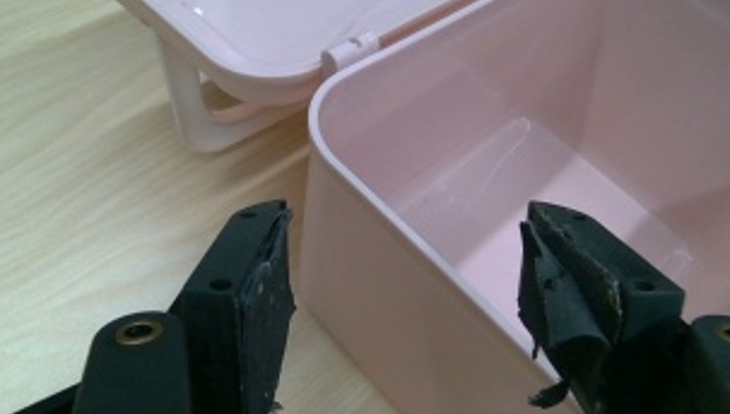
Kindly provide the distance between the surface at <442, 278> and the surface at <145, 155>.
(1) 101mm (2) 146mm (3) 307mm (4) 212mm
(4)

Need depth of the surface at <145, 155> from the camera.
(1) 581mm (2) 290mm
(2)

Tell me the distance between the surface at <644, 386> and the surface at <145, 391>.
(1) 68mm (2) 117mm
(1)

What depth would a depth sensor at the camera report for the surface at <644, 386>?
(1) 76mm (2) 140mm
(1)

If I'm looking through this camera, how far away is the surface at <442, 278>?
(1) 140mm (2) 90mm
(1)

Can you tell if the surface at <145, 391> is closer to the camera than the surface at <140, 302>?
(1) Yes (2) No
(1)

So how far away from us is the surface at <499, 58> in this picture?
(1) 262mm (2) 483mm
(1)

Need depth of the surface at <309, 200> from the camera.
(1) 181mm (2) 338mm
(1)

